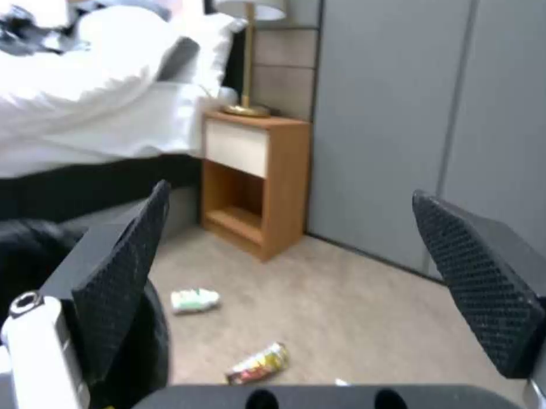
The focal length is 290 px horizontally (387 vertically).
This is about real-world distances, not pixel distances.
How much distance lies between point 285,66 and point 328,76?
0.701 ft

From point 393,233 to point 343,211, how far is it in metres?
0.229

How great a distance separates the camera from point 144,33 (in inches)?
40.62

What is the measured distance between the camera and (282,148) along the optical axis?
1.117 metres

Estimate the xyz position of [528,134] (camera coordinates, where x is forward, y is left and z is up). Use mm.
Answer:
(940, -850, 175)

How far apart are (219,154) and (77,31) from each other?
0.622 m

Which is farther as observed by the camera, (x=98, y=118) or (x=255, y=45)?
(x=255, y=45)

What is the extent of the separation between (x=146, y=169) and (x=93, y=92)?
0.982 feet

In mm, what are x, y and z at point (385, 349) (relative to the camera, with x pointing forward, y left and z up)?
(825, -328, -316)

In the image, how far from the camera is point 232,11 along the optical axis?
126.4 cm

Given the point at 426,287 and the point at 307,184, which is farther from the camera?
the point at 307,184

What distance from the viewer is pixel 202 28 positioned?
1325mm

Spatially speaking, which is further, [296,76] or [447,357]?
[296,76]

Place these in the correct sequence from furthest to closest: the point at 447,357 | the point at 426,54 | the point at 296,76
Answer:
the point at 296,76
the point at 426,54
the point at 447,357

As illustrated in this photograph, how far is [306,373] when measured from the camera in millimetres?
728

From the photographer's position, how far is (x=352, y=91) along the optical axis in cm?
120.6

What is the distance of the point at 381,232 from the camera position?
49.63 inches

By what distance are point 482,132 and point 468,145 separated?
5.3cm

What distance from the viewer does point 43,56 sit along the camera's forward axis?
76.6 centimetres

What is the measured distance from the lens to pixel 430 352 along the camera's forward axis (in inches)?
32.82

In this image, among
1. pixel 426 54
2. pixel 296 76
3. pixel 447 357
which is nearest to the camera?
pixel 447 357

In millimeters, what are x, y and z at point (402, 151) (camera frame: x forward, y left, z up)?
(1148, -524, 161)

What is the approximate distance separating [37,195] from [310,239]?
1.055 meters
